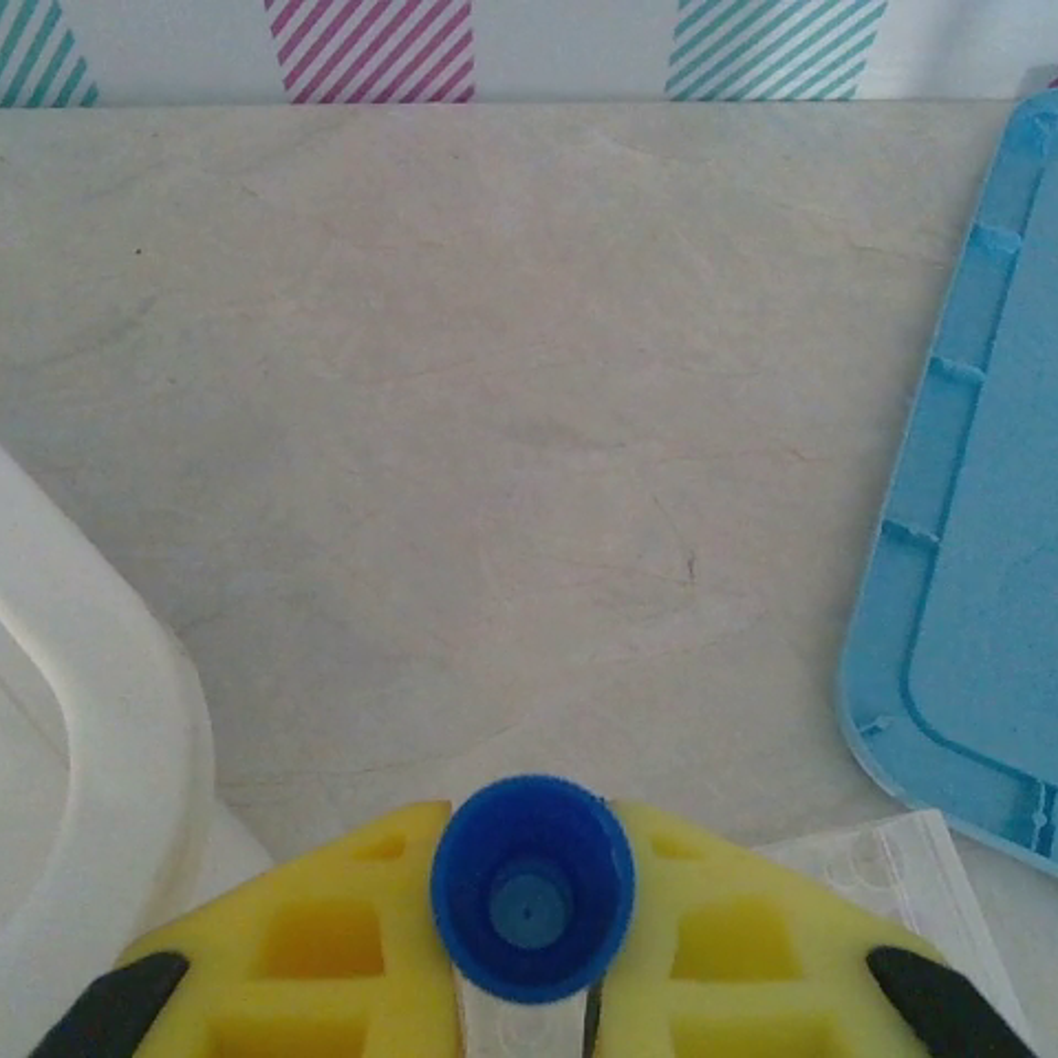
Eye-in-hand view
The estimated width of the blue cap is 0.6 inches.
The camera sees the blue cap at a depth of 2.8 inches.
